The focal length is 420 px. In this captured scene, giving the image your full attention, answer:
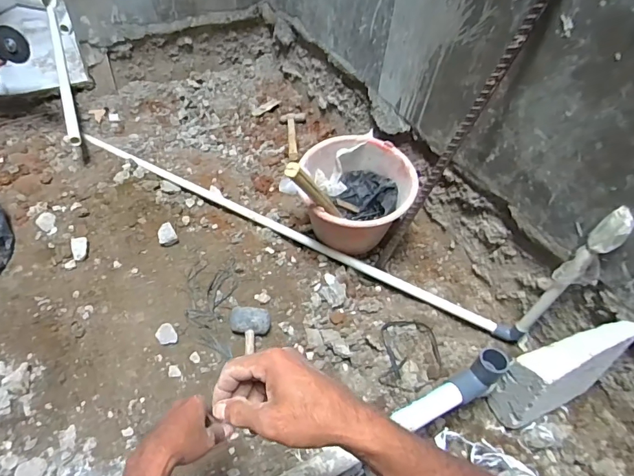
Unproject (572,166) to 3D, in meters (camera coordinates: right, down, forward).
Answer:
(0.451, -0.125, 0.797)

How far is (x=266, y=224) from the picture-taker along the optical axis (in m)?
1.160

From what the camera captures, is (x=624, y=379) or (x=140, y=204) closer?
(x=624, y=379)

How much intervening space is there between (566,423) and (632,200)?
493 mm

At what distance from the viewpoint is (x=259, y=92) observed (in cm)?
164.3

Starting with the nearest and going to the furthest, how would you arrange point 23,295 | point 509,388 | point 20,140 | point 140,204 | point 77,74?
point 509,388 < point 23,295 < point 140,204 < point 20,140 < point 77,74

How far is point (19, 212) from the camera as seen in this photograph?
1092mm

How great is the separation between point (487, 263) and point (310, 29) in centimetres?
93.3

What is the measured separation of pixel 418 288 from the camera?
1056 mm

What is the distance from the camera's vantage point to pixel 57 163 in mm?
1247

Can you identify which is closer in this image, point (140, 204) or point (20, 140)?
point (140, 204)

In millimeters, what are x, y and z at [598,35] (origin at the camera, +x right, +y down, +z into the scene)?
(435, -313, 709)

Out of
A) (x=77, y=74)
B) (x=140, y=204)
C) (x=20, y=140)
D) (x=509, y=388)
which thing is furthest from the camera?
(x=77, y=74)

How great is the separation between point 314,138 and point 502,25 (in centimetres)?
72.8

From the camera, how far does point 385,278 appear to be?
1.072m

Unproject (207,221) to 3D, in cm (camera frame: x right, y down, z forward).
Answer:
(-31.9, -4.5, 117.6)

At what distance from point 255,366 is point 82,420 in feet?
2.073

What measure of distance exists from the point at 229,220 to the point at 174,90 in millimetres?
697

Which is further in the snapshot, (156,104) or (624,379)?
(156,104)

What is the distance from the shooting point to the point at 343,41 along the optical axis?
125.5 cm

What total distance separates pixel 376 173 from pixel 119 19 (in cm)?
100.4

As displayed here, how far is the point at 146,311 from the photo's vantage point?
0.962 metres

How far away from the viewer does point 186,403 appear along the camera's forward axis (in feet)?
1.728
